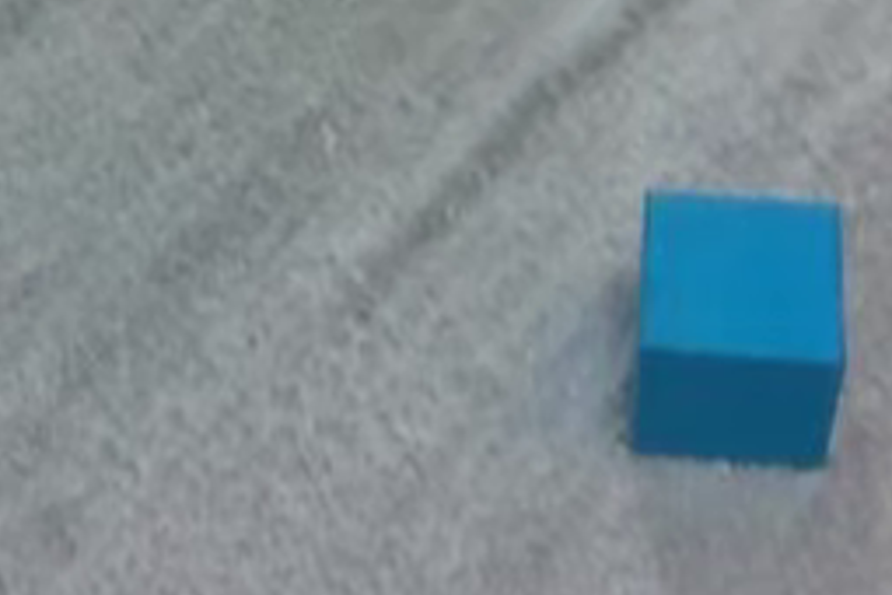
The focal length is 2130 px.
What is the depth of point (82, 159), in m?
0.51
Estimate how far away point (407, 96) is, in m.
0.51
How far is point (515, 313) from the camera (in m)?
0.47
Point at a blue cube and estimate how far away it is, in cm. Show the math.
Position in the image: (743, 288)
Edge pixels: (735, 458), (749, 196)
Size in pixels = sqrt((749 - 735)^2 + (458 - 196)^2) = 262 px
Physical size ≈ 5.3 cm
Distance from the camera = focal length * physical size / size in pixels = 2130 * 5.3 / 262 = 43.1 cm
